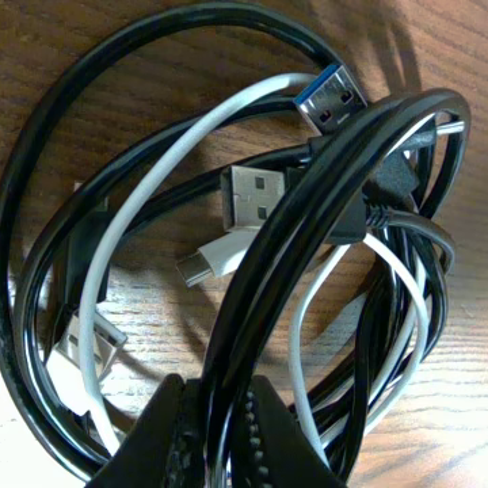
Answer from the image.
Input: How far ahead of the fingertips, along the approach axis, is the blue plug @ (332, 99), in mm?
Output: 41 mm
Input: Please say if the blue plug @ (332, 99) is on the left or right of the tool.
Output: right
